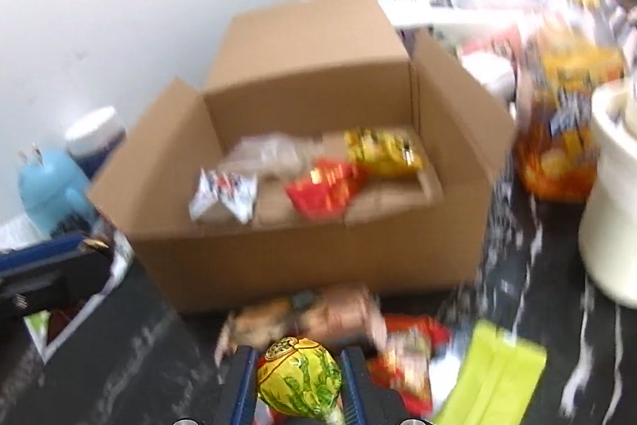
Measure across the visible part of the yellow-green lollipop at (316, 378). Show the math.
Real size ≈ 2.2 cm
Edge pixels: (297, 416), (330, 354)
Apparent size = √((330 − 297)² + (416 − 354)²) = 70 px
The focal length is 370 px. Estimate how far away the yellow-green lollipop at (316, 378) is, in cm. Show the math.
Depth = focal length × real size / apparent size = 370 × 2.2 / 70 = 11.6 cm
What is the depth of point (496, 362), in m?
0.198
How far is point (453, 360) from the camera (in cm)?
21.4
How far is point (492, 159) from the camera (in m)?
0.191
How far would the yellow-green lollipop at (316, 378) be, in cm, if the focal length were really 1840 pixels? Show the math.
Depth = focal length × real size / apparent size = 1840 × 2.2 / 70 = 57.8 cm
